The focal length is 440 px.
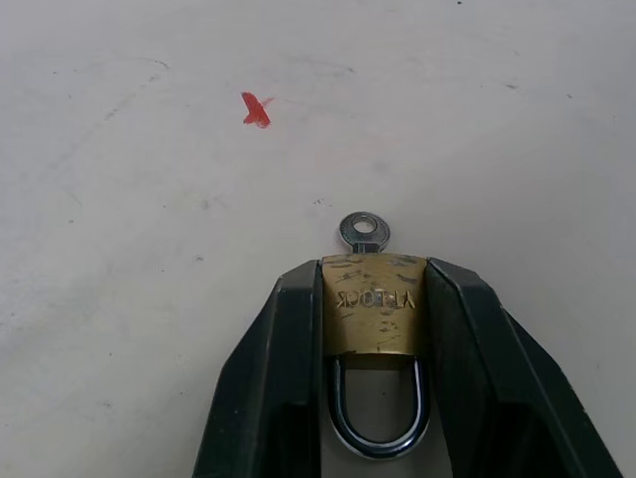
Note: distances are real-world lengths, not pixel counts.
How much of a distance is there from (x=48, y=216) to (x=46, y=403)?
0.145ft

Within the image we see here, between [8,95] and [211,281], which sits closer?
[211,281]

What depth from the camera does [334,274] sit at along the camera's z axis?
0.098 metres

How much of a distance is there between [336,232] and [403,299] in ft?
0.070

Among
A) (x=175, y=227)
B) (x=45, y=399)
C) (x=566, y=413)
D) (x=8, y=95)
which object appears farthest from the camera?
(x=8, y=95)

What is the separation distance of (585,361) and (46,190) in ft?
0.409

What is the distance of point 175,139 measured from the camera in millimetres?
118

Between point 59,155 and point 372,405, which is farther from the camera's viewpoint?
point 59,155

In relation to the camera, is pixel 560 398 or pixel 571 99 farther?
pixel 571 99

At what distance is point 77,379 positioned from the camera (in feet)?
0.276

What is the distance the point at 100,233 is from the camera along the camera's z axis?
10.1 cm

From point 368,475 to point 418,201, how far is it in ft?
0.197

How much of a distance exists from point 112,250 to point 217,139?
40 millimetres

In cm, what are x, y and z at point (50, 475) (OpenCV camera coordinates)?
(-4.5, 4.0, 7.4)

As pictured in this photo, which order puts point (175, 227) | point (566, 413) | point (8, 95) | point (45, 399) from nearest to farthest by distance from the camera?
point (566, 413)
point (45, 399)
point (175, 227)
point (8, 95)

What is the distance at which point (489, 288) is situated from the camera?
81 mm

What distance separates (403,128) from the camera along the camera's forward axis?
0.121 meters

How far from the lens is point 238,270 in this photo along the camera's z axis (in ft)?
0.313

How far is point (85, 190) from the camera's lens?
0.355 feet

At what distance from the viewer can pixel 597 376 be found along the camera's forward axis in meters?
0.079

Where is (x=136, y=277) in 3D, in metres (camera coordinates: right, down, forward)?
(-0.039, 0.008, 0.095)

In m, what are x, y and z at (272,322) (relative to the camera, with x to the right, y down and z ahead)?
(-0.008, 0.015, 0.078)

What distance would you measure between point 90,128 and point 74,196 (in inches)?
0.90
